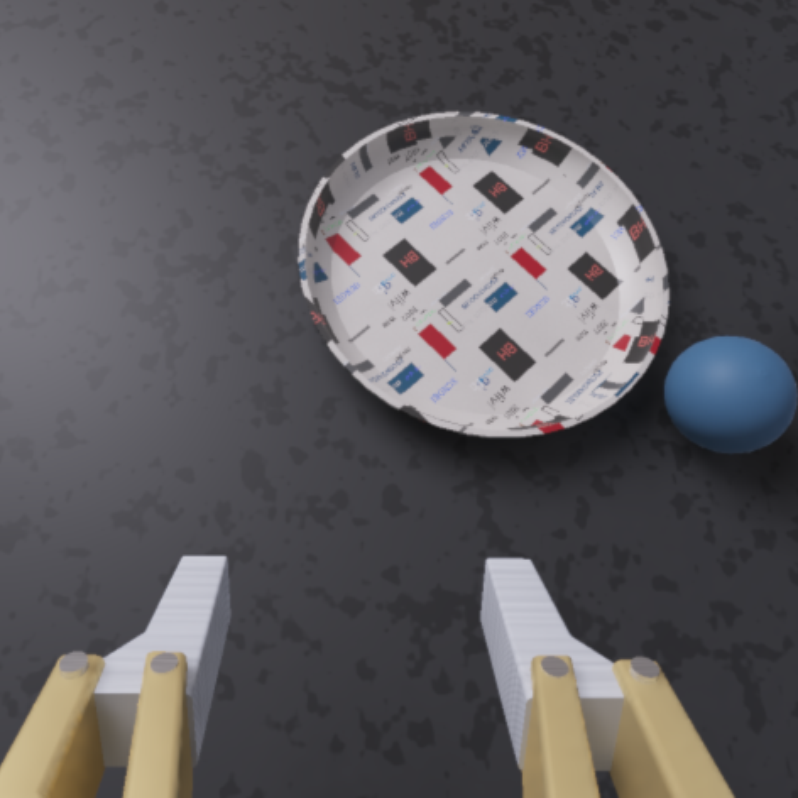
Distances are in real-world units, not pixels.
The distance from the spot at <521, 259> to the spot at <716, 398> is 0.09 m.
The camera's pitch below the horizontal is 69°.
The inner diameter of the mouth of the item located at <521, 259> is 0.13 m.
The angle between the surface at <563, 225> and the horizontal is 0°.
